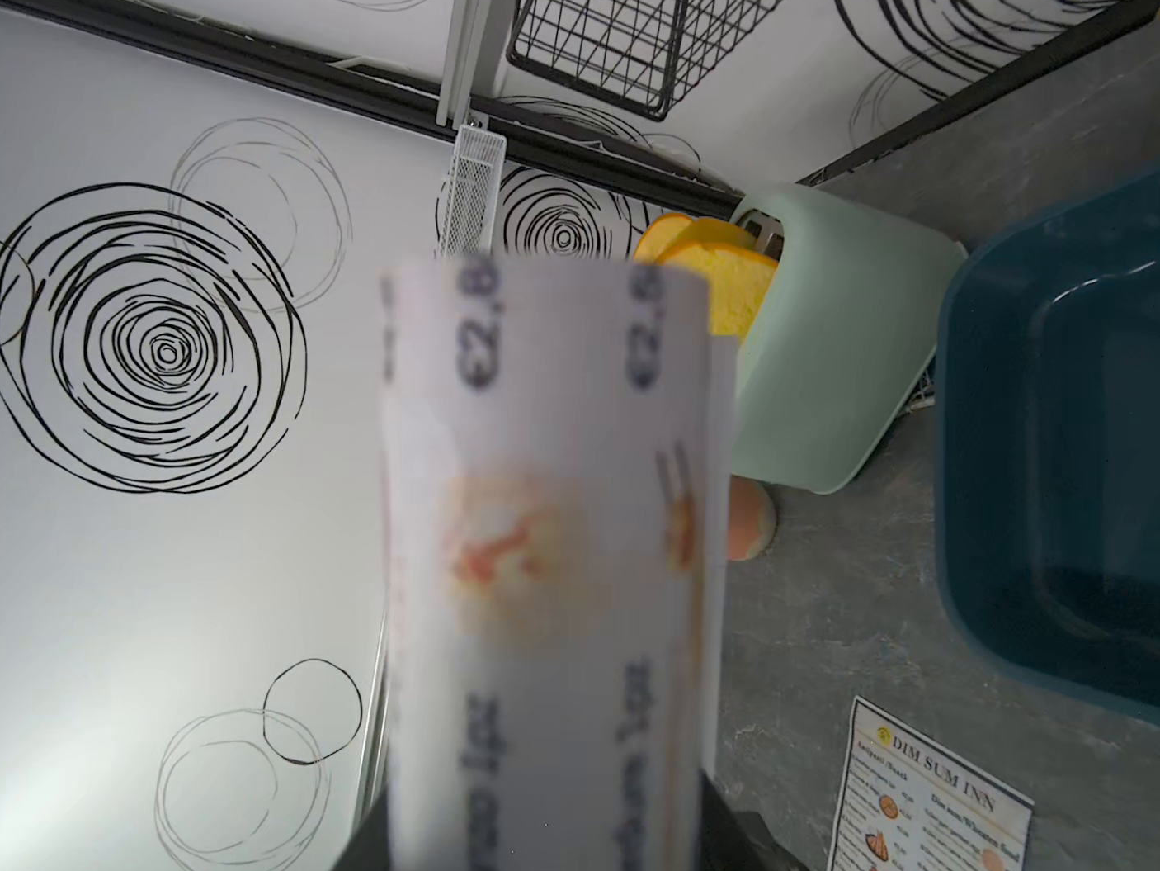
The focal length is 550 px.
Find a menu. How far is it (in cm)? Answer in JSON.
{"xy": [931, 824], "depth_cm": 40.4}
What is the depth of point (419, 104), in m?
0.655
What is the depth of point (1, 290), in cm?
57.7
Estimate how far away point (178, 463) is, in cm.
62.9
